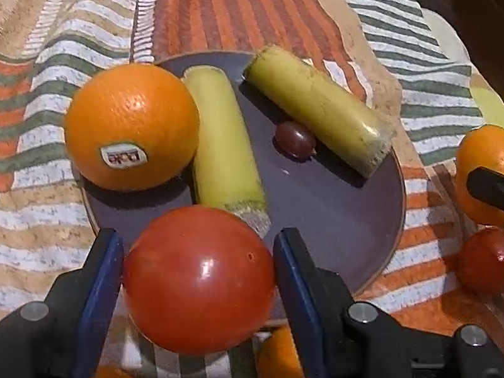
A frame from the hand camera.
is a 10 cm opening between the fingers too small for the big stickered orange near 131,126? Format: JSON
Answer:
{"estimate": false}
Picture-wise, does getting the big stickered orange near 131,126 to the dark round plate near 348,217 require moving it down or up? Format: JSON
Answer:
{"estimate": "down"}
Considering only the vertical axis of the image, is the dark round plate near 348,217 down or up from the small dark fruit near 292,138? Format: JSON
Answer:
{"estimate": "down"}
